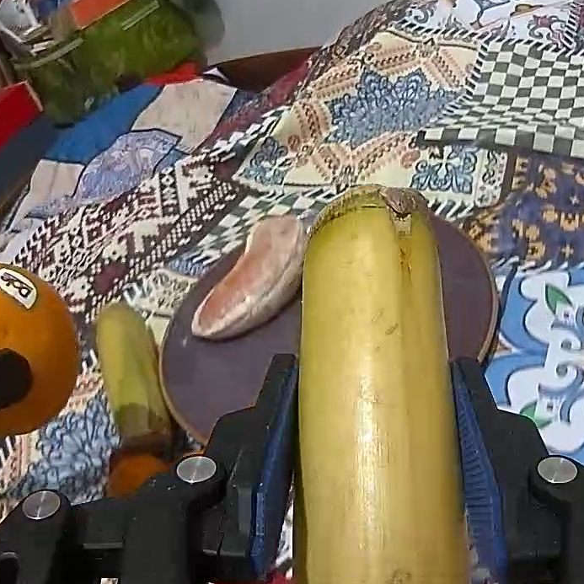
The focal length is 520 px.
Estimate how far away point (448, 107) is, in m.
0.471
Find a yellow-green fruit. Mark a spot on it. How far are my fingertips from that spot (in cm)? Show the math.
Where the fingertips would meet: pixel (374, 390), depth ≈ 12.9 cm
Yellow-green fruit: pixel (383, 552), depth ≈ 8.0 cm
Forward = object depth − fingertip depth = 8.0 − 12.9 = -4.9 cm
Right of the fingertips ≈ 0.1 cm
Down from the fingertips ≈ 1.7 cm
Total distance = √(forward² + right² + down²) = √((-4.9)² + 0.1² + 1.7²) = 5.2 cm
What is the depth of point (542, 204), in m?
0.334
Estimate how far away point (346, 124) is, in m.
0.505
